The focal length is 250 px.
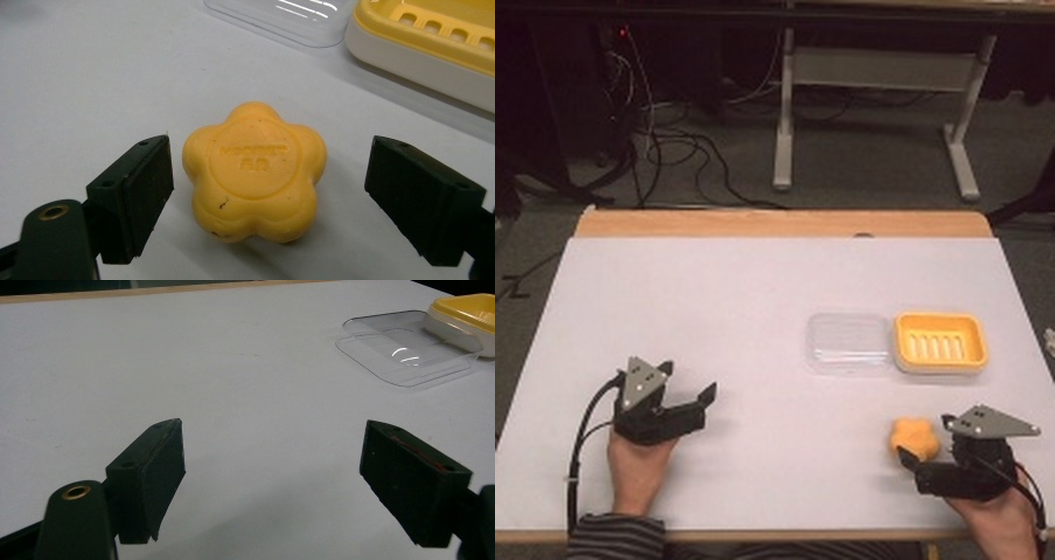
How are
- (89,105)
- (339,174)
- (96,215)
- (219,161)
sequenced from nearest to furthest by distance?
(96,215) → (219,161) → (339,174) → (89,105)

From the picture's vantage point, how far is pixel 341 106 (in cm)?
15.9

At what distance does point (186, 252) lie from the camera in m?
0.119

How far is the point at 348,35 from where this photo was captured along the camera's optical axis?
0.545 ft

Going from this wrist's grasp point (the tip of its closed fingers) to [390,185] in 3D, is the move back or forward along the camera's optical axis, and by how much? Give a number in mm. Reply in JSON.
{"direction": "back", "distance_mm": 28}

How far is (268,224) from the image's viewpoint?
0.317ft

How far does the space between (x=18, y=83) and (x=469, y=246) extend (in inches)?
10.20

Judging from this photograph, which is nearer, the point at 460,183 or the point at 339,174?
the point at 460,183

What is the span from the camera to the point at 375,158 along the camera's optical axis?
0.093 meters

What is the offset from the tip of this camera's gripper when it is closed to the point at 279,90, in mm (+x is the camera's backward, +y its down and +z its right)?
(-56, -39, 13)

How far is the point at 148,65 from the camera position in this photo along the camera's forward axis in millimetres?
185

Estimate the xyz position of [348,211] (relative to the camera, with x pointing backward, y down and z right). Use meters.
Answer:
(-0.126, 0.036, 0.050)

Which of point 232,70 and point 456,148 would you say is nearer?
point 456,148

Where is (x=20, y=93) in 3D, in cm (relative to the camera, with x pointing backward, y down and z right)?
(-17.6, -3.2, -15.8)

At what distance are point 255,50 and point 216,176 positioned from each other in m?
0.121

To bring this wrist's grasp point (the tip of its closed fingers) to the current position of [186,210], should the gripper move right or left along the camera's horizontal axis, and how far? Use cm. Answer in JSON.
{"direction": "left", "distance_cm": 4.0}

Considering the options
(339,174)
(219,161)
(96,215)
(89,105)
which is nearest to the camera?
(96,215)

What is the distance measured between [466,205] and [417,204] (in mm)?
12

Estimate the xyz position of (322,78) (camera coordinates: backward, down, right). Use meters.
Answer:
(-0.172, -0.041, 0.051)

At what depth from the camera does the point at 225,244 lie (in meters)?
0.120

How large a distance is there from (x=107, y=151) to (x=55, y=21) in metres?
0.154

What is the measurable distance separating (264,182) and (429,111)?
12.4cm

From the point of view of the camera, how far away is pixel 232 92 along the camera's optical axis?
170 mm

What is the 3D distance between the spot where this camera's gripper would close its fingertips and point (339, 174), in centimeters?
4.8

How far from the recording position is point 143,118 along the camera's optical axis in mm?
161

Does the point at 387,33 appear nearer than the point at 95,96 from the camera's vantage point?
Yes

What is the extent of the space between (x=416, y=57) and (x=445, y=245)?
117 millimetres
